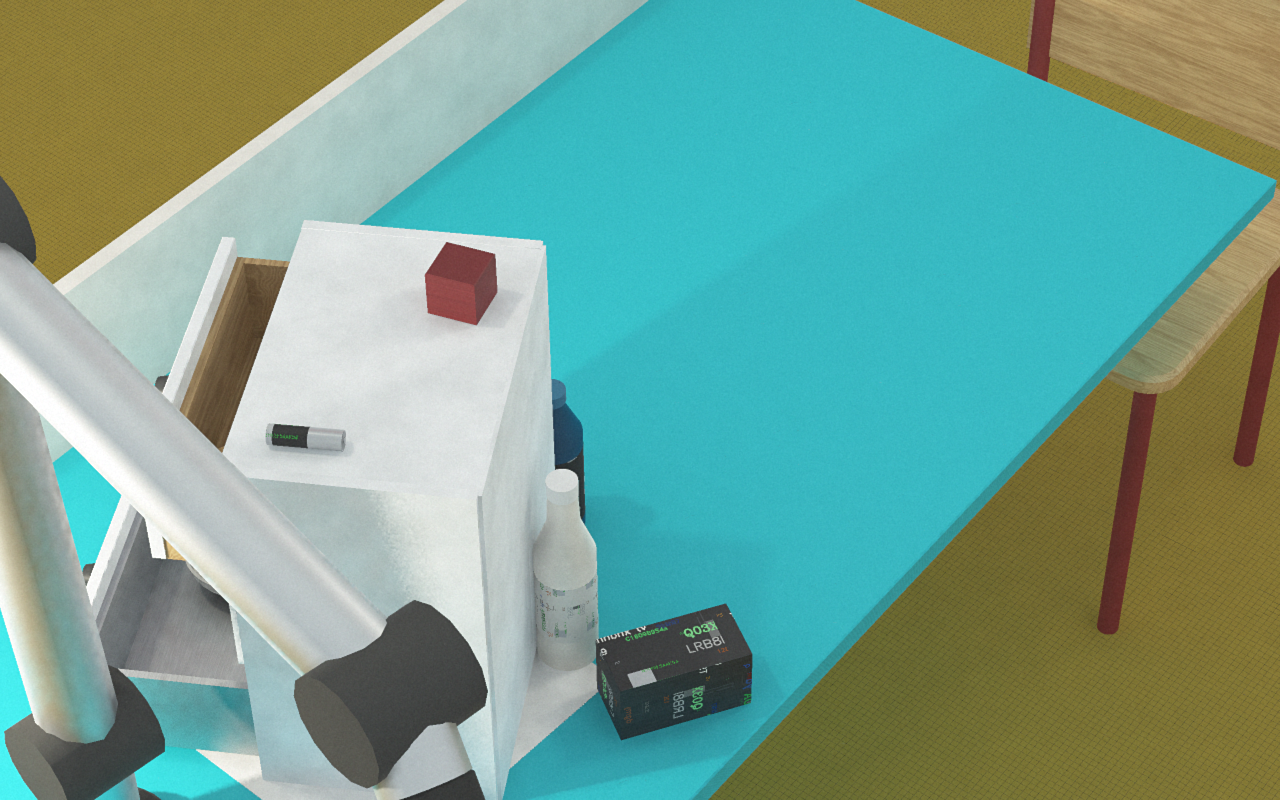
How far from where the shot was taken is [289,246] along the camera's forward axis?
309.2 cm

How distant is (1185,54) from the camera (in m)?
3.529

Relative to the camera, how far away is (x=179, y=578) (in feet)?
9.100

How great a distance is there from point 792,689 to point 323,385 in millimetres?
579

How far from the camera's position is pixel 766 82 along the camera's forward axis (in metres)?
3.371

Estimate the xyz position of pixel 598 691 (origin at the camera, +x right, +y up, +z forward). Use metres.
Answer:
(-0.040, -0.279, 2.681)

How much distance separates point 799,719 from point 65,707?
138.9 cm

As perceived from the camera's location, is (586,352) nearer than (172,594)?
No

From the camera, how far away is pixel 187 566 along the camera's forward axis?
9.138 feet

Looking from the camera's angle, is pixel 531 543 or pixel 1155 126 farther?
pixel 1155 126

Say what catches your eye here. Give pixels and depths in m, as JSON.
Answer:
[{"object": "battery", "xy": [305, 437], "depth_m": 2.338}, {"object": "box", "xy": [674, 671], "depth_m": 2.606}]

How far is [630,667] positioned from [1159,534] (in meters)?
1.369

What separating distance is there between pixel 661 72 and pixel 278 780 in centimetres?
114.1

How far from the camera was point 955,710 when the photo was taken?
356.0 cm

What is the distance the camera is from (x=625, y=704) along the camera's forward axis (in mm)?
2605

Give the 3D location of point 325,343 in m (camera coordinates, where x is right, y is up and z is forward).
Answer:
(-0.274, 0.049, 2.444)

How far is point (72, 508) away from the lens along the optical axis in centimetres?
286.5

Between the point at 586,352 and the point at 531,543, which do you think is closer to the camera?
the point at 531,543
